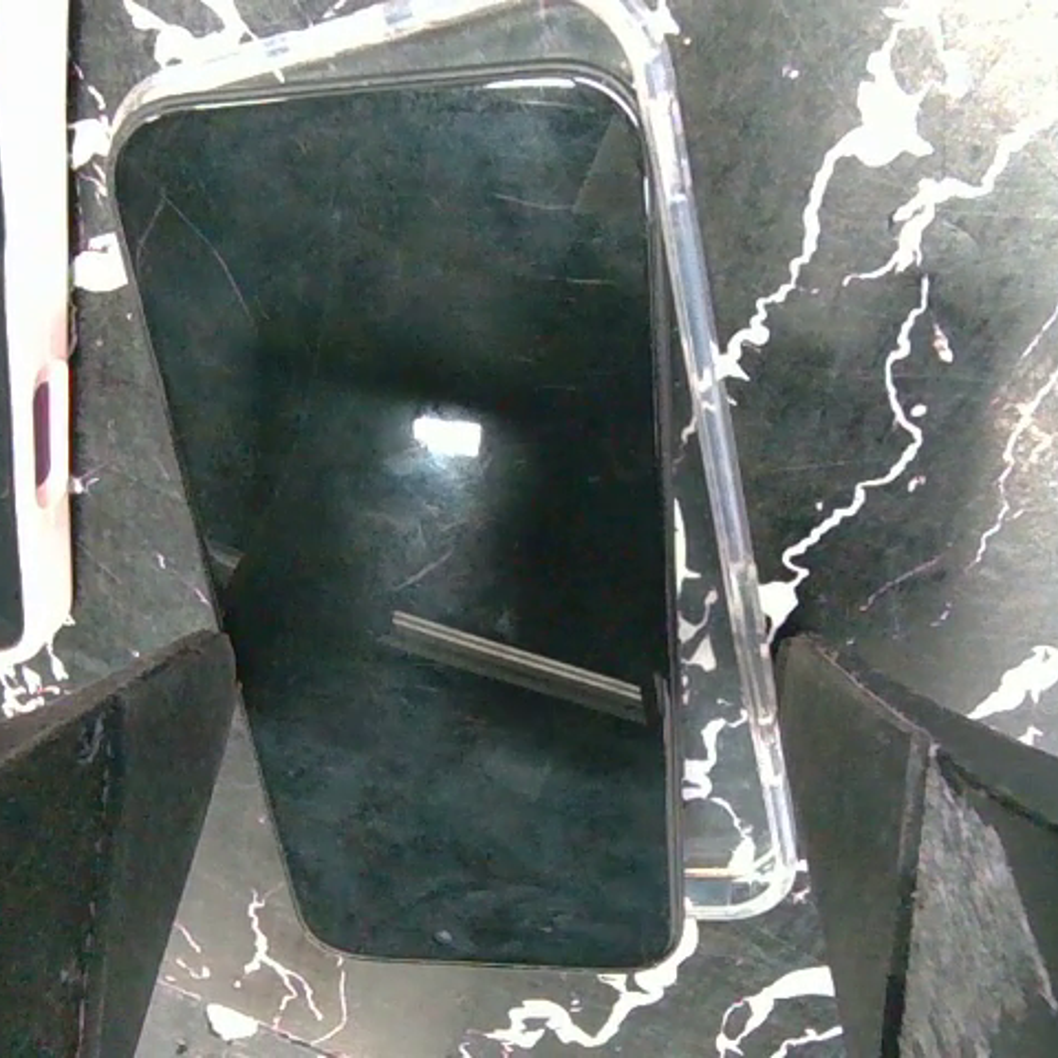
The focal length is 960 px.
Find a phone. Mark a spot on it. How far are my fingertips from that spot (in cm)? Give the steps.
Where the fingertips would meet: at (499, 652), depth ~ 14.9 cm
Phone: at (389, 230), depth ~ 11.6 cm
Ahead = object depth - fingertip depth = 11.6 - 14.9 = -3.3 cm
Right of the fingertips ~ -1.2 cm
Down from the fingertips ~ -5.5 cm
Total distance = sqrt(ahead**2 + right**2 + down**2) = sqrt((-3.3)**2 + (-1.2)**2 + (-5.5)**2) = 6.5 cm
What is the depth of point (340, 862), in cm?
16.8
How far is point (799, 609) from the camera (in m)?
0.148
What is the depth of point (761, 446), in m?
0.136
